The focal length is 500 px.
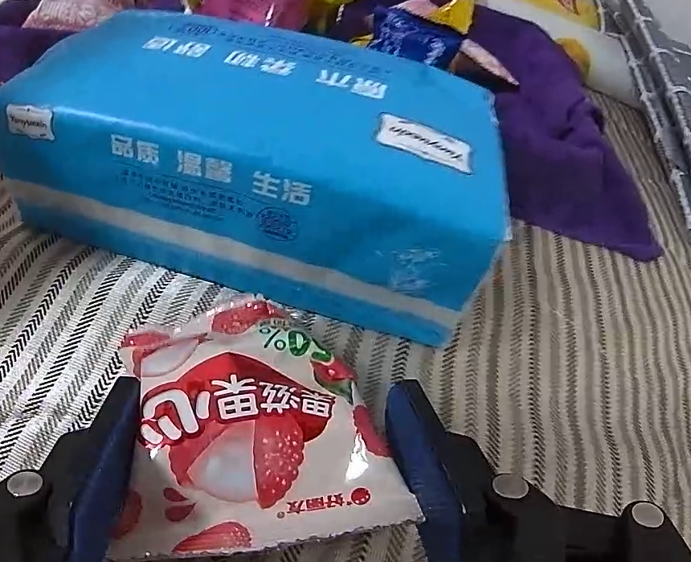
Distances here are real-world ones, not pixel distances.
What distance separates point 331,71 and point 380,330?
82 millimetres

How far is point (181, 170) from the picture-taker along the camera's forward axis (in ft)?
0.395

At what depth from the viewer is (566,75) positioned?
257mm

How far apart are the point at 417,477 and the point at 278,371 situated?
1.48 inches

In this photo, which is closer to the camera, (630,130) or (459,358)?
(459,358)

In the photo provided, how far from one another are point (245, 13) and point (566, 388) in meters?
0.240

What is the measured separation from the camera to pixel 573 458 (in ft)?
0.456

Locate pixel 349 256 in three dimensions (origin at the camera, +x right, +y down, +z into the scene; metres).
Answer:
(0.001, -0.006, 0.132)

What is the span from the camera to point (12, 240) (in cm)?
14.7

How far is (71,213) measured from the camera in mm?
142

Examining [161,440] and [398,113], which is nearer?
[161,440]

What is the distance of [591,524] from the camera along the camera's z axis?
7.3 centimetres

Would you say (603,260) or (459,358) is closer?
(459,358)

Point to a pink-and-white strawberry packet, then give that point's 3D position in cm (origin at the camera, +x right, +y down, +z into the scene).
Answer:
(251,437), at (-1.8, 3.2, 9.6)

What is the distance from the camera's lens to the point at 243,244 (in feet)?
0.448

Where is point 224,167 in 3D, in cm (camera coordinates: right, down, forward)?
(-3.0, -2.8, 11.8)

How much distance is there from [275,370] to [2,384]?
83 mm

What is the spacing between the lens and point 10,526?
5.6cm

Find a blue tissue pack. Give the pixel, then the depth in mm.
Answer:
(251,166), 116 mm
